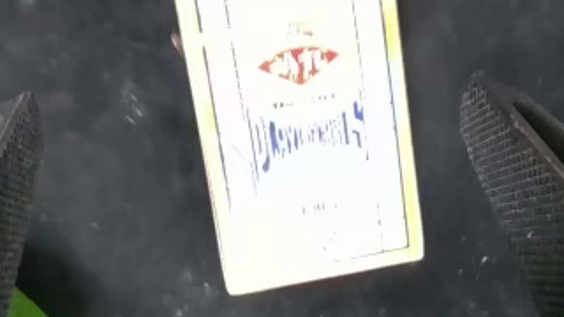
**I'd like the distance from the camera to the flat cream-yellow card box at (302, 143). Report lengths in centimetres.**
The depth is 16.9 cm.

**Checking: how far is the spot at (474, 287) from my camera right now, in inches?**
Depth: 8.3 in.

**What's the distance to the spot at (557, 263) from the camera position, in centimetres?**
Approximately 9.8 cm.

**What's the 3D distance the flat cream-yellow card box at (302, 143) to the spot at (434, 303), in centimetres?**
roughly 8.1 cm

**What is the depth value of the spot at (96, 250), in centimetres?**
Depth: 18.0 cm.

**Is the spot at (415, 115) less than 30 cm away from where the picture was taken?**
Yes

